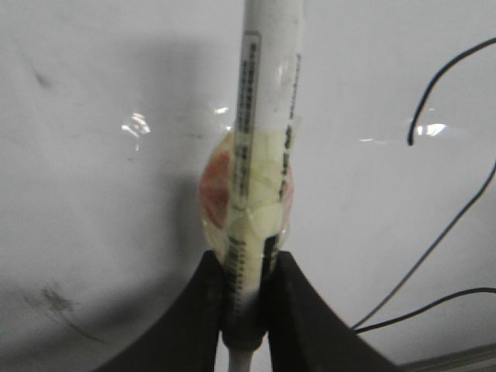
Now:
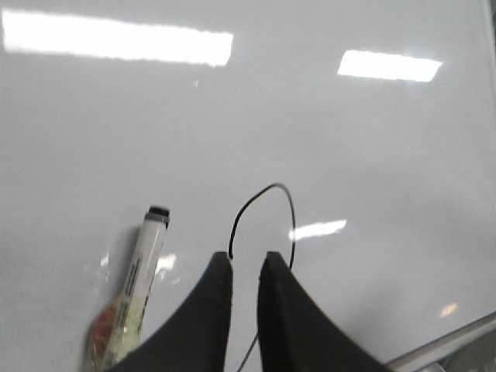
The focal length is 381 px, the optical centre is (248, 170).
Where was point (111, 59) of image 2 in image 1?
out of view
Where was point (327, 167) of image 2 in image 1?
out of view
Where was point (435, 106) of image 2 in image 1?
out of view
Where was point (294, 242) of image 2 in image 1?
out of view
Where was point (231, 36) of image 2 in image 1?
out of view
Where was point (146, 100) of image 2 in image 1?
out of view
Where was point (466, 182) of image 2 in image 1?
out of view
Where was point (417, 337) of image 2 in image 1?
out of view
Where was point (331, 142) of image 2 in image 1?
out of view
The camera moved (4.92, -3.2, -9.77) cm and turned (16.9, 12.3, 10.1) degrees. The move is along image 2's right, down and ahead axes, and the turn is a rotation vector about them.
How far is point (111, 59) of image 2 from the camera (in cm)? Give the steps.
In image 1: out of view, so can't triangulate
Estimated depth ≈ 24.7 cm
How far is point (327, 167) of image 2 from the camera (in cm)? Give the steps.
In image 1: out of view, so can't triangulate
Estimated depth ≈ 33.9 cm
